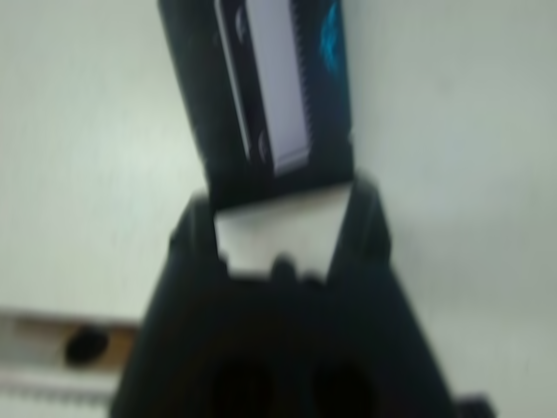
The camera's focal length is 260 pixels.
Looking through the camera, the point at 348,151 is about 10 cm away.
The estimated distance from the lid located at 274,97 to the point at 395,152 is 6 cm.
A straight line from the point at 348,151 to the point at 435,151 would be 5 cm long.
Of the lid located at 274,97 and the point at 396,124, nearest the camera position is the lid located at 274,97.
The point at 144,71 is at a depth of 13 cm.
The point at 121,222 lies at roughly 13 cm from the camera.
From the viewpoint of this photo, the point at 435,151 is 12 cm away.
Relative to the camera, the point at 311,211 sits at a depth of 12 cm.
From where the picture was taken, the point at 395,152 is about 12 cm away.
